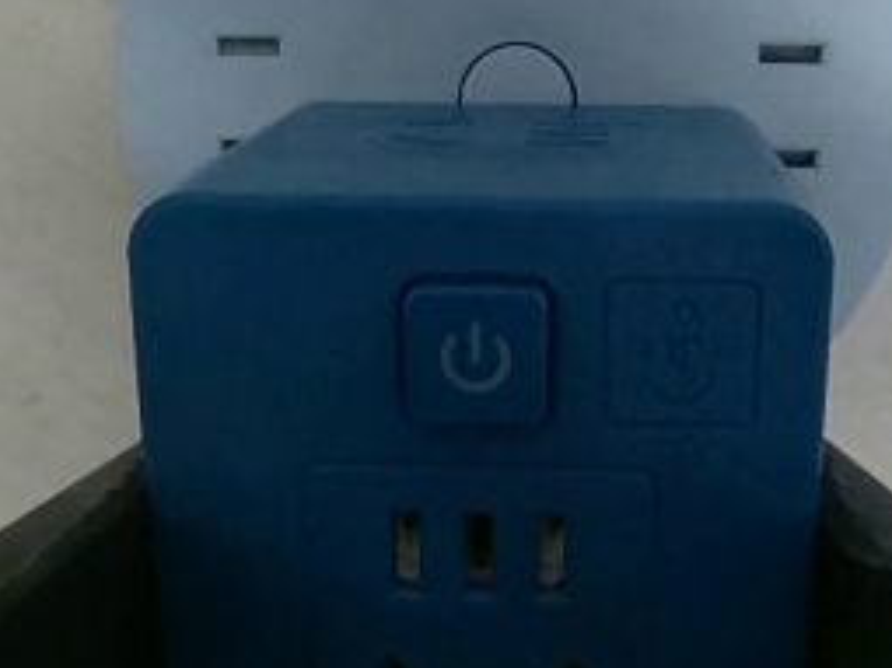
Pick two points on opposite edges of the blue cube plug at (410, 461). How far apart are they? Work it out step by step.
Actual size ≈ 5.7 cm
Opposite edges: (145, 458), (821, 466)
Apparent size = √((821 − 145)² + (466 − 458)²) = 676 px
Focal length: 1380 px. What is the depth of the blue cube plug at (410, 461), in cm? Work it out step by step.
Depth = focal length × actual size ÷ apparent size = 1380 × 5.7 ÷ 676 = 11.6 cm
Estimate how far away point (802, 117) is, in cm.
16.9
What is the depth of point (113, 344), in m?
0.205
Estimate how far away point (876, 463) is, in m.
0.206
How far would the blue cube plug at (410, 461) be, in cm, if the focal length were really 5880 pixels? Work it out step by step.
Depth = focal length × actual size ÷ apparent size = 5880 × 5.7 ÷ 676 = 49.6 cm
